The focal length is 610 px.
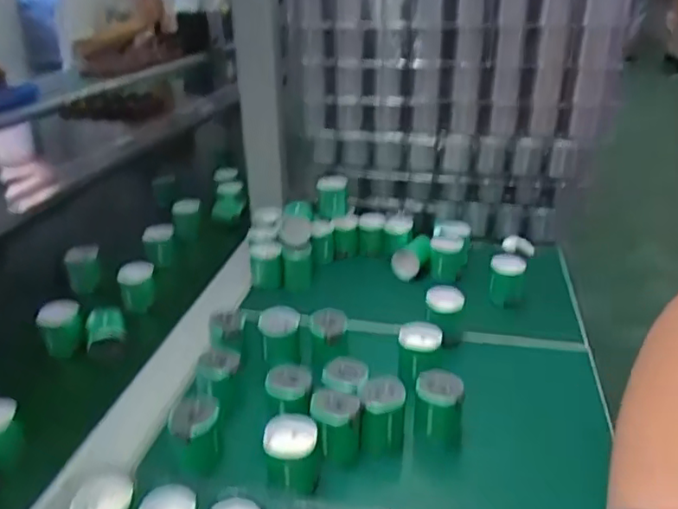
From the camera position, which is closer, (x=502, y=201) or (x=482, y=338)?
(x=482, y=338)

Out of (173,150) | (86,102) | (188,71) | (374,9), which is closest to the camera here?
(374,9)

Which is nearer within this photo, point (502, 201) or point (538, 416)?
point (538, 416)

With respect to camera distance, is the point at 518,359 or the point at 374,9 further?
the point at 374,9

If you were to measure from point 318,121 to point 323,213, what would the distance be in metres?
0.097

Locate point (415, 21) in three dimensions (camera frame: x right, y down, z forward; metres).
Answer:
(0.076, -0.232, 0.605)

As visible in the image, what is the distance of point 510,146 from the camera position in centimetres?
61.0

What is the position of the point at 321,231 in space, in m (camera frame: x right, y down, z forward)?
(-0.018, -0.023, 0.618)

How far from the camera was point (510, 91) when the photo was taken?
0.624 metres

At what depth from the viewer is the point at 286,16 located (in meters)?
0.587

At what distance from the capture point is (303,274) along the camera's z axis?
595 mm

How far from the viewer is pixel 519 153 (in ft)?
2.029

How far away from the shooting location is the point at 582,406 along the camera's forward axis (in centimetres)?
48.1

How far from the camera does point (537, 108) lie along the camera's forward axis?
0.616m

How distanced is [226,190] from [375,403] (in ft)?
1.507

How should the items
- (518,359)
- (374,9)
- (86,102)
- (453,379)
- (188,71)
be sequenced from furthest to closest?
(188,71), (86,102), (374,9), (518,359), (453,379)

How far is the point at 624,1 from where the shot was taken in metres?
0.597

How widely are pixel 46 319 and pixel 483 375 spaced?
35.4cm

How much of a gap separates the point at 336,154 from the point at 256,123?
0.302ft

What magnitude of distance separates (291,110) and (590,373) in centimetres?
38.3

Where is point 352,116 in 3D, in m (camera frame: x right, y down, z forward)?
(0.014, -0.143, 0.629)

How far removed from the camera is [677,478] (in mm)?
306

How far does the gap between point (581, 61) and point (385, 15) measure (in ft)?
0.633
